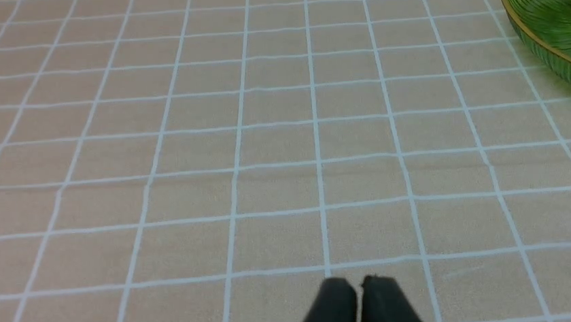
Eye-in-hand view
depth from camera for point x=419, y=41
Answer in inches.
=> 17.1 in.
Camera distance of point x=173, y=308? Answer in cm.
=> 27.7 cm.
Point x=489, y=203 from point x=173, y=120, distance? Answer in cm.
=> 19.5 cm.
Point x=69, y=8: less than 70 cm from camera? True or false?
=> True.
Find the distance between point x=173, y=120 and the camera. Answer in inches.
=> 15.2 in.
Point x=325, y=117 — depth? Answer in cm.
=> 37.5 cm.
